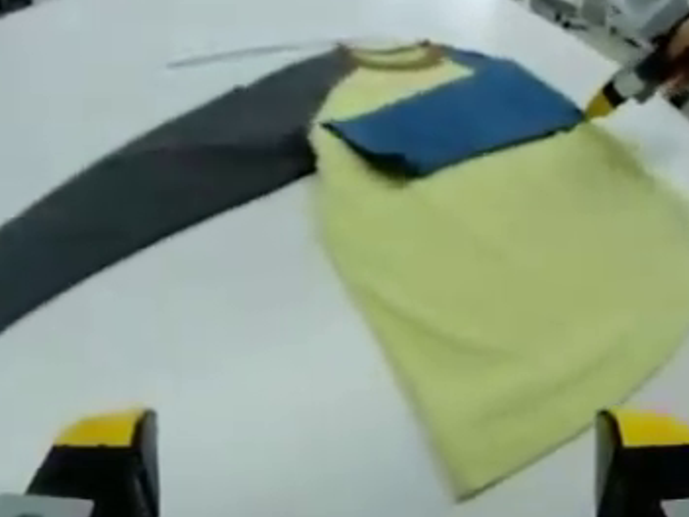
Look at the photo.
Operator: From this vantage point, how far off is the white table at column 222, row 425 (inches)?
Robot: Approx. 7.0 in.
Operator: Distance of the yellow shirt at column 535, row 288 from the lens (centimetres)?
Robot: Approx. 24.1 cm.
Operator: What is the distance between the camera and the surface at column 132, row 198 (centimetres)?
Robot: Approx. 26.2 cm.
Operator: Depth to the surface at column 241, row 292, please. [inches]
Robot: Approx. 8.9 in.
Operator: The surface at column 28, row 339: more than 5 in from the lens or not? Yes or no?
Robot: Yes.
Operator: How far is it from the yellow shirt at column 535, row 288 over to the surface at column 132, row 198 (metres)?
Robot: Approx. 0.275 m.
